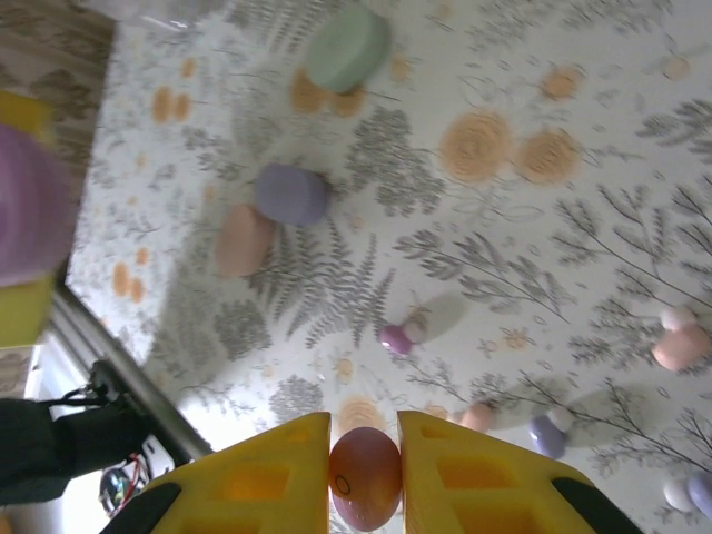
(1) Depth-wise, which is further back, pixel x=495, y=476 or pixel x=131, y=210?
[A] pixel x=495, y=476
[B] pixel x=131, y=210
Solution: [B] pixel x=131, y=210
(2) depth check: pixel x=663, y=71 vs pixel x=531, y=487, which is farther
[A] pixel x=531, y=487
[B] pixel x=663, y=71
Solution: [B] pixel x=663, y=71
(3) Please report how much more distance separates the camera from pixel x=210, y=306 than from pixel x=493, y=385.
[A] 2.8 cm
[B] 5.0 cm
[C] 8.8 cm
[D] 15.6 cm
Solution: [D] 15.6 cm
(4) Please report the distance between the lens and pixel x=180, y=364.
[A] 19.6 cm
[B] 28.8 cm
[C] 62.5 cm
[D] 42.4 cm
Solution: [D] 42.4 cm
(5) Between pixel x=131, y=210 and pixel x=531, y=487, how far is it?
[A] 103.3 cm
[B] 52.4 cm
Solution: [B] 52.4 cm
